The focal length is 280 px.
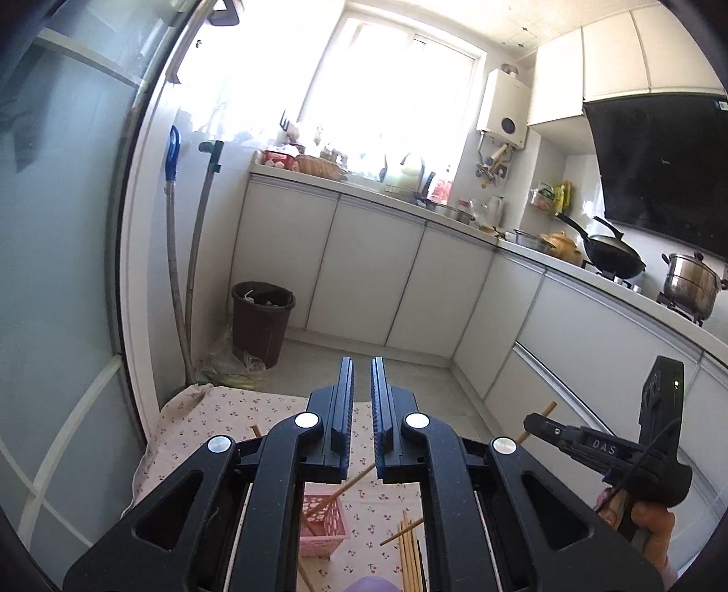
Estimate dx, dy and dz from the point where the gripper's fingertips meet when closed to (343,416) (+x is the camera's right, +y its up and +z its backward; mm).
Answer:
(-6, -4, 46)

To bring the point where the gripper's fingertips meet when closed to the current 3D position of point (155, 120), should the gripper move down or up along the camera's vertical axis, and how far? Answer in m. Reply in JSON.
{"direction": "up", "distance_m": 0.252}

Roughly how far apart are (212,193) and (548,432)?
3.120 ft

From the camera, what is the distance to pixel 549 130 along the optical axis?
1.201 m

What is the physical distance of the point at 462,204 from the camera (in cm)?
167.1

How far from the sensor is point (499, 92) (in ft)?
4.369

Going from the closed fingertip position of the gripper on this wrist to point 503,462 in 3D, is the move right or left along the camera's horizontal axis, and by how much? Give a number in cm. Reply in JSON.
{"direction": "right", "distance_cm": 3.7}

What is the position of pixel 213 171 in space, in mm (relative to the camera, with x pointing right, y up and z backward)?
(-315, 263, -482)

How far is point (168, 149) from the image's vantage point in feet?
1.291

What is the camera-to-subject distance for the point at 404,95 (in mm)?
1532

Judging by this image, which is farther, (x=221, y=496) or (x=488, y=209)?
(x=488, y=209)

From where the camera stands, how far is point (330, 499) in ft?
0.989

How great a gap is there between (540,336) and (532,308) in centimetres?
12.9

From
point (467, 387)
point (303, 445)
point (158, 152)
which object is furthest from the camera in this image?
point (467, 387)

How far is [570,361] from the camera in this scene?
725 mm

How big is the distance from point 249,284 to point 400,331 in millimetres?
750

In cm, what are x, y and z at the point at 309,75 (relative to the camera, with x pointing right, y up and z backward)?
(-34.3, 139.7, -133.4)

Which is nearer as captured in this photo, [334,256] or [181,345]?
[181,345]

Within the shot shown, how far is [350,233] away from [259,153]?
1.776 feet

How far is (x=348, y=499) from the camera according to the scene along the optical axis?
1.294ft

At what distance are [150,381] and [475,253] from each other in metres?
1.346

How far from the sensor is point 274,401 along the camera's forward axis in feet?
1.884

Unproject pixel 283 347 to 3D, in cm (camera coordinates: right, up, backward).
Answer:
(-37.7, -23.3, -126.7)

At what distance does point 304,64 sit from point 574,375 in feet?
6.111

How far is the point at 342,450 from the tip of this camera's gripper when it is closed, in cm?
6.0

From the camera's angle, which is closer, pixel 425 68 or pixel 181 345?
pixel 181 345

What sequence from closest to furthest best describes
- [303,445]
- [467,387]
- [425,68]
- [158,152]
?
[303,445], [158,152], [467,387], [425,68]
